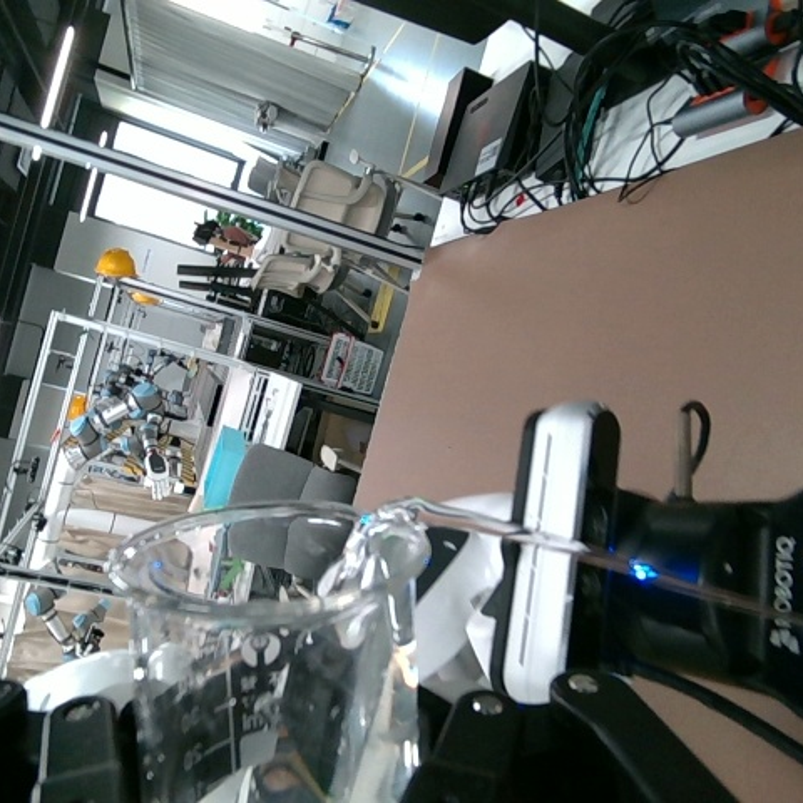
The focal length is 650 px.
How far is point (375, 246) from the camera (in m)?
1.37
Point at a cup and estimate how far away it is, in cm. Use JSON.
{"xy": [276, 678], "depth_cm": 10.1}
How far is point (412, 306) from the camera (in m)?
1.39
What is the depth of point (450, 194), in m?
1.24
